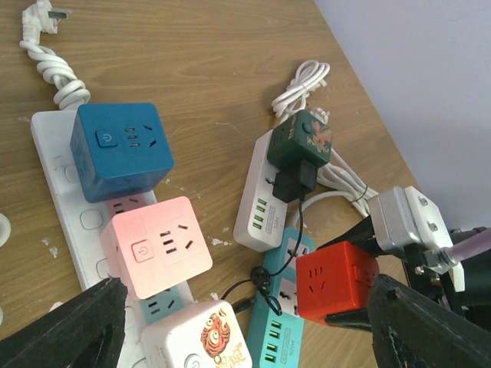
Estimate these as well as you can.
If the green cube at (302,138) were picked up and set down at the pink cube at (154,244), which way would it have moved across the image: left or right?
left
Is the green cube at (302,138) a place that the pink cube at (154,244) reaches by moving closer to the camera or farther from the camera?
farther
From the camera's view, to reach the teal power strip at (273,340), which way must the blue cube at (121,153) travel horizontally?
right
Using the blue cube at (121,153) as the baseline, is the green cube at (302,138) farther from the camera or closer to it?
farther
